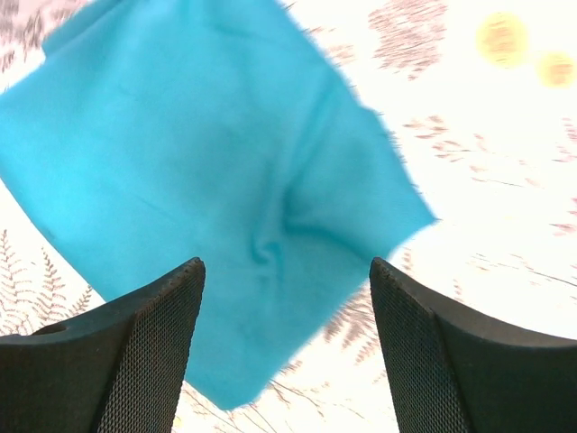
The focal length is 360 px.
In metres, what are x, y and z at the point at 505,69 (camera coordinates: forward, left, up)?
(0.230, -0.142, 0.100)

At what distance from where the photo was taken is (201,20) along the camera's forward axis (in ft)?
0.757

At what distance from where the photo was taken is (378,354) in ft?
0.793

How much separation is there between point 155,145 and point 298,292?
0.135 m

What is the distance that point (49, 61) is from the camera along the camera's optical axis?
239mm

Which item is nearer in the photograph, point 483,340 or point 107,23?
point 483,340

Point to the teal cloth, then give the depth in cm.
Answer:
(199,153), 22.9 cm

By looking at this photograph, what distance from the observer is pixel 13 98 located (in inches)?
9.34

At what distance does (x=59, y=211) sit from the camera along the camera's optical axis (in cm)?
23.4

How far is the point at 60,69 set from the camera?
0.775 feet

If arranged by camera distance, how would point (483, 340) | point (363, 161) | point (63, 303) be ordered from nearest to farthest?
1. point (483, 340)
2. point (363, 161)
3. point (63, 303)

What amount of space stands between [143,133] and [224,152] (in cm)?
5.6

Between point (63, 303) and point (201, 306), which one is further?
point (63, 303)

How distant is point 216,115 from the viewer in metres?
0.229

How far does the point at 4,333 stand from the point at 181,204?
168 mm

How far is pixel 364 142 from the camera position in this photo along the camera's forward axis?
22.6cm

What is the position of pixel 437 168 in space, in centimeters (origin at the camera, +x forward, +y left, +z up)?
(23.5, -9.9, 3.5)

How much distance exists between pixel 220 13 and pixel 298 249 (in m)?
0.163
